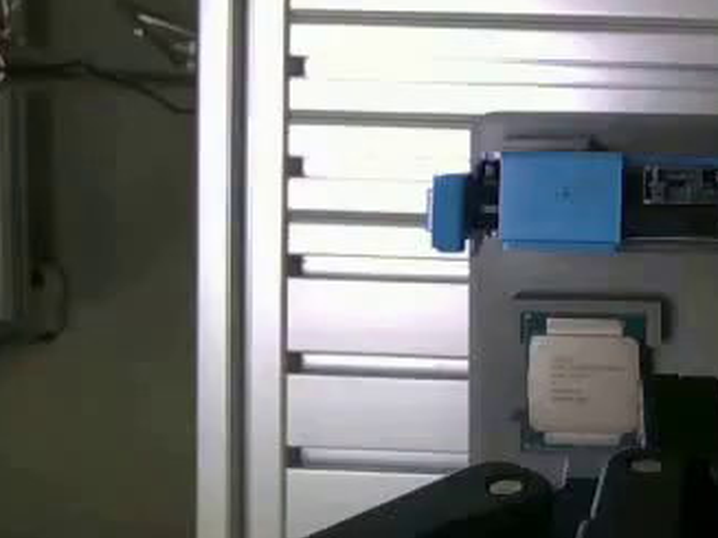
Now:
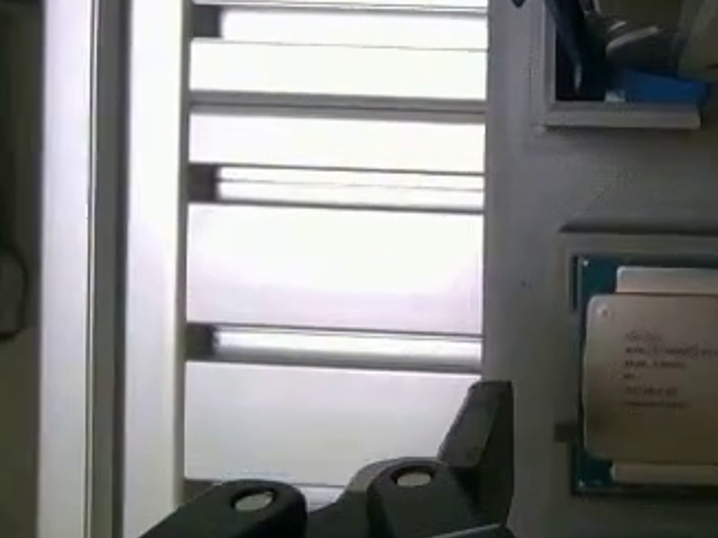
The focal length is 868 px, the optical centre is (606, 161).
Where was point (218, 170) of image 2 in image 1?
[303, 256]
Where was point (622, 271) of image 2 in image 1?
[550, 321]
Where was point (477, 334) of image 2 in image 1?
[465, 357]
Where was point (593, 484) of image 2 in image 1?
[534, 445]
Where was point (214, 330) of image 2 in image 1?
[301, 355]
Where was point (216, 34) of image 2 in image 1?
[302, 174]
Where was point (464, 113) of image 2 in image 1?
hidden
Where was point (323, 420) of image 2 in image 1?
[371, 410]
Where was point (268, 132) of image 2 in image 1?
[336, 235]
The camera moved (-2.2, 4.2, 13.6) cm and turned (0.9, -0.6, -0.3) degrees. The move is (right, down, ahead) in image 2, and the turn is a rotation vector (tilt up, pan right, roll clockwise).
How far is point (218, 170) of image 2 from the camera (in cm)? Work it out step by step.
In image 1: (303, 256)
Lens distortion: small
With the camera's turn undone = (303, 256) rotated by (-0.9, 0.6, 0.3) degrees = (312, 268)
Disparity in y = 268 - 170 = 98 px
Pixels from centre = 268 - 161 = 107 px
Depth = (focal length × move down - pixels from centre × move ahead) / disparity = (868 × 4.2 - 107 × 13.6) / 98 = (3645.6 - 1455.2) / 98 = 2190.4 / 98 = 22.4 cm
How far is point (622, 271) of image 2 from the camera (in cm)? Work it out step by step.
In image 1: (550, 321)
Lens distortion: small
With the camera's turn undone = (550, 321) rotated by (-0.9, 0.6, 0.3) degrees = (558, 335)
Disparity in x = 558 - 622 = -64 px
Pixels from centre = 558 - 606 = -48 px
Depth = (focal length × move right - pixels from centre × move ahead) / disparity = (868 × (-2.2) - (-48) × 13.6) / (-64) = (-1909.6 - (-652.8)) / (-64) = -1256.8 / (-64) = 19.6 cm
